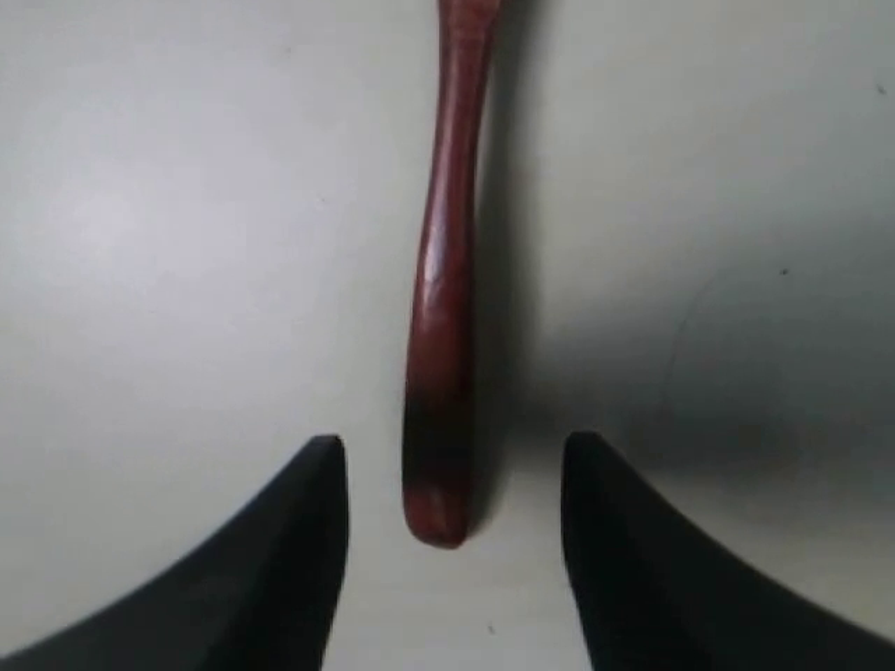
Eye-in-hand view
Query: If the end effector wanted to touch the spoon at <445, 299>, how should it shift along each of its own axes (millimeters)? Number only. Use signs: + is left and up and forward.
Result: [2, 30, 13]
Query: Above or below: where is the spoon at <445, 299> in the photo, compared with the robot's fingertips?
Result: above
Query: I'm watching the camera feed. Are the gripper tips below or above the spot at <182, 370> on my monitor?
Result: below
